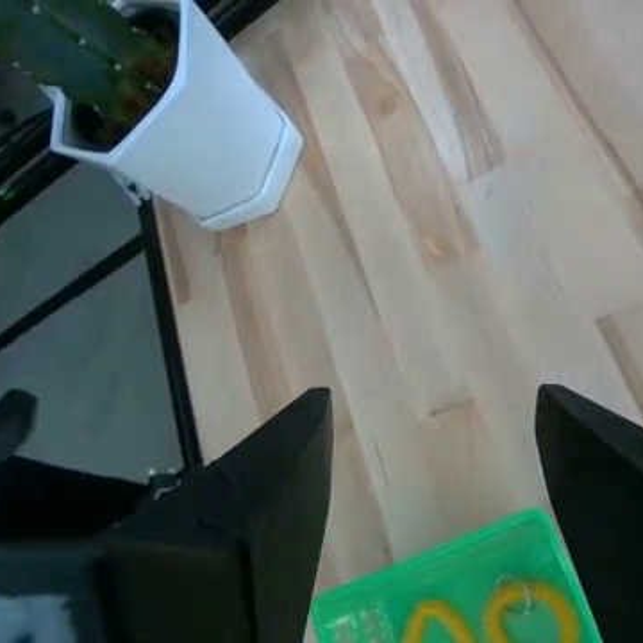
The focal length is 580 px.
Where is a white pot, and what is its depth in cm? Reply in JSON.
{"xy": [211, 149], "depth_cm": 41.8}
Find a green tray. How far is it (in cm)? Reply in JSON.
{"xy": [509, 552], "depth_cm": 34.1}
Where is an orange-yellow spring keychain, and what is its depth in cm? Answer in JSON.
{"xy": [529, 592], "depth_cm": 33.4}
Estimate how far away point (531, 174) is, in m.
0.39
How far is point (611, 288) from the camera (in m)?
0.35
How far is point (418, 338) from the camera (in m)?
0.41
